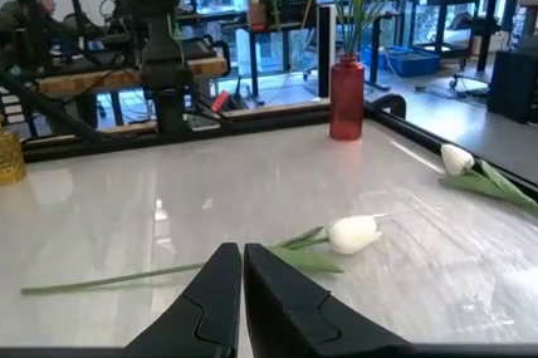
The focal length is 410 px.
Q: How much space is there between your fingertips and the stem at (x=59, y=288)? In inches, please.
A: 12.5 inches
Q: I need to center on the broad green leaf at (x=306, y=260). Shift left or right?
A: Right
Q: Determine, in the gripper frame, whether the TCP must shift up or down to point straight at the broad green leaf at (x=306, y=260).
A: Down
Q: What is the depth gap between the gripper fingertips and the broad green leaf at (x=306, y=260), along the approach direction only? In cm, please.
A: 22.7 centimeters
